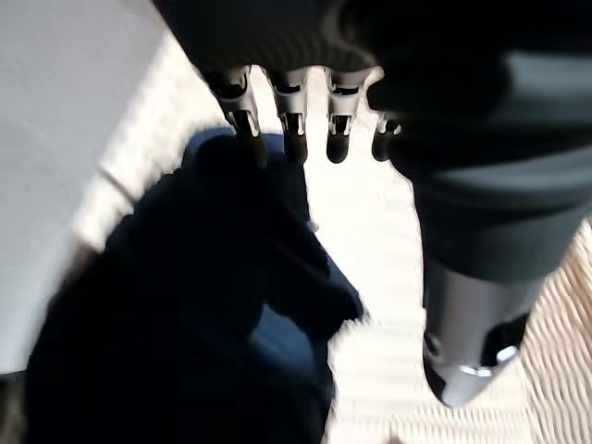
The spot at pixel x=403, y=302 is it farther from camera than the spot at pixel x=434, y=275?
=> Yes.
Which is farther away in this picture, the spot at pixel x=206, y=71 or the spot at pixel x=68, y=205? Reply in plain English.
=> Probably the spot at pixel x=68, y=205.
Find the distance between the spot at pixel x=313, y=35 and the camera. Reply in plain English.
=> I'd estimate 6.5 cm.
Tell me if the spot at pixel x=42, y=104 is beyond 62 cm from the camera.
=> No.
How far apart, point to point, are the spot at pixel x=403, y=302 and the spot at pixel x=434, y=275? Reply in plain English.
=> About 18.4 cm, straight-line.
Check whether the distance from the camera to the spot at pixel x=388, y=204 is below 20 cm.
=> No.
Quick check: how far is the spot at pixel x=313, y=35 from the spot at pixel x=68, y=205? Reply in plain English.
=> My estimate is 25.2 cm.
